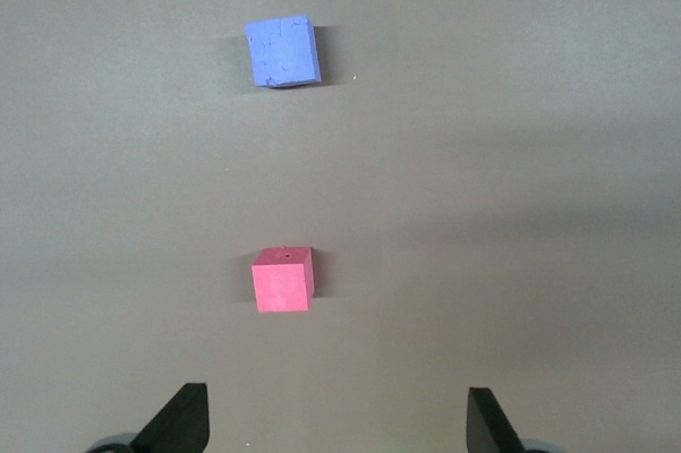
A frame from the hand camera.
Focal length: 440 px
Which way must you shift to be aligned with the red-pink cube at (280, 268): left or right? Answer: Going by the photo, left.
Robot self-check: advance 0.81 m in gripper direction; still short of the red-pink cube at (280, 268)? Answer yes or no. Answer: no
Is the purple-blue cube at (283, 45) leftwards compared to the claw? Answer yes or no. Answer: yes
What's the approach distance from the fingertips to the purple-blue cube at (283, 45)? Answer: Estimated 28.5 cm.
